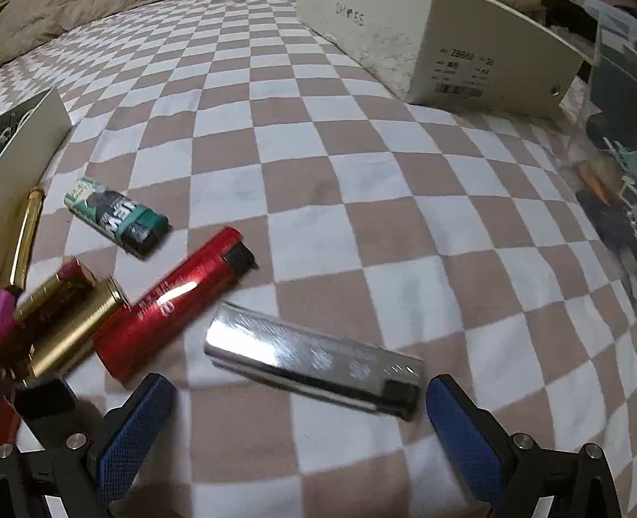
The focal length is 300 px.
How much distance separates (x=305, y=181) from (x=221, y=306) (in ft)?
0.266

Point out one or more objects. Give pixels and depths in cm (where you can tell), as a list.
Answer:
- shiny red lighter (175, 303): 10.7 cm
- green lighter (118, 215): 12.6 cm
- silver lighter (312, 360): 10.0 cm
- white shoe box (435, 38)

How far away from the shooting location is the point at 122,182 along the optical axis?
149 millimetres

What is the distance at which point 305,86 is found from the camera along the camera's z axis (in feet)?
0.715

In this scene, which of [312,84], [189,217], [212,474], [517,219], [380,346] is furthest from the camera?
[312,84]

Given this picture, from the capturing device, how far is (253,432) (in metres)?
0.089

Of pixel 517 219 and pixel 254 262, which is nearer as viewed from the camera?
pixel 254 262

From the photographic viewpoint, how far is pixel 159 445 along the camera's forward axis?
0.269 feet

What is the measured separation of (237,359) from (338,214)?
0.084 metres

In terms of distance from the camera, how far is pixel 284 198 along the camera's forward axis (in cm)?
14.9

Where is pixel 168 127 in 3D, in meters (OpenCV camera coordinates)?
(-0.102, -0.094, 0.177)

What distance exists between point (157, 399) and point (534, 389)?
0.508ft

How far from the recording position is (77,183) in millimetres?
136

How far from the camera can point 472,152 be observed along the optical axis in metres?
0.190

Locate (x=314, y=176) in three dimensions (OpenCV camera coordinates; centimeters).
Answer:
(-0.2, -4.5, 15.9)

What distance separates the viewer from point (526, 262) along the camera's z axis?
5.58 inches

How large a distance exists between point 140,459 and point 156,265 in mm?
86

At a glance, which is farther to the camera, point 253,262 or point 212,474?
point 253,262
